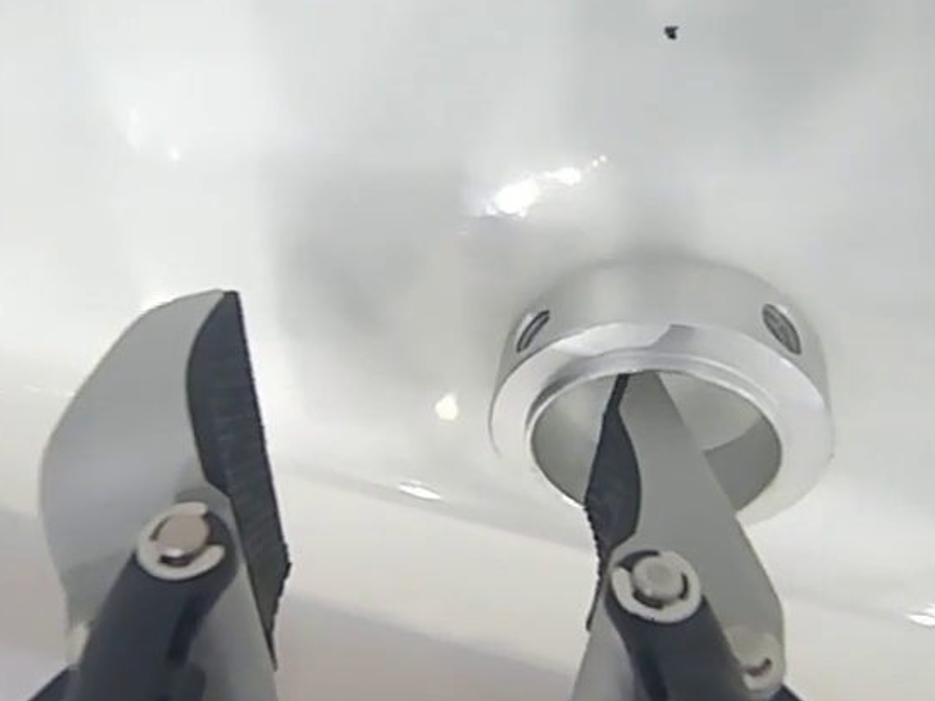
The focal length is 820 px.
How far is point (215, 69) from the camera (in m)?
0.109
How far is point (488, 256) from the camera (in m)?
0.121
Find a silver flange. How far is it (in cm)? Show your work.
Location: (739, 362)
Opposite edges: (501, 368), (827, 402)
Apparent size = sqrt((827 - 501)^2 + (402 - 368)^2) = 328 px
Real size: about 4.4 cm
Depth = focal length * real size / apparent size = 820 * 4.4 / 328 = 11.0 cm
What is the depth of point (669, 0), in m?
0.089
